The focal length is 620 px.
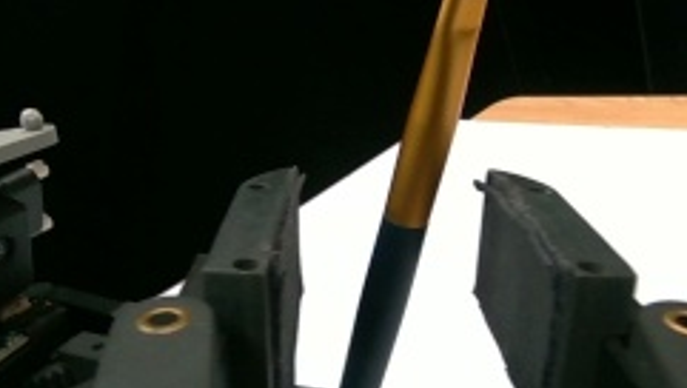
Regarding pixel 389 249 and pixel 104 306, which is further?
pixel 104 306

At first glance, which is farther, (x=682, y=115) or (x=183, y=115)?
(x=183, y=115)

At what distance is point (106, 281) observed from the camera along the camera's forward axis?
110.9 cm

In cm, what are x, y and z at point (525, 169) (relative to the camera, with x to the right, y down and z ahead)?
(13.9, -1.8, 47.6)

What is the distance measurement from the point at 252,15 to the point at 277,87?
5.83 inches

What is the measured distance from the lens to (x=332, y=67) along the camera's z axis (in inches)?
52.82

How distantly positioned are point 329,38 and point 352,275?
38.79 inches

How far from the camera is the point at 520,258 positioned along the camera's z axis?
0.09 metres

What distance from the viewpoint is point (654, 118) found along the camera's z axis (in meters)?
0.51

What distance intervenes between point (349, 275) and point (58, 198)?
78.1 cm

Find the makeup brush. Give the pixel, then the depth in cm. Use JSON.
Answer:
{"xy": [420, 181], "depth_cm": 9.3}

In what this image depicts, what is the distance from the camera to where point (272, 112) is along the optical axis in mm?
1264

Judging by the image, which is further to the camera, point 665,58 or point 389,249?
point 665,58

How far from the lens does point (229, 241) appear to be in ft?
0.26

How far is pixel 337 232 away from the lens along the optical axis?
0.50 meters

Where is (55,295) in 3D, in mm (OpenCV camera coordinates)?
(-86, 30, 184)

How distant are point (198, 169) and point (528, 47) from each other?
881 mm

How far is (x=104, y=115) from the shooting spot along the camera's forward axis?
3.512 ft
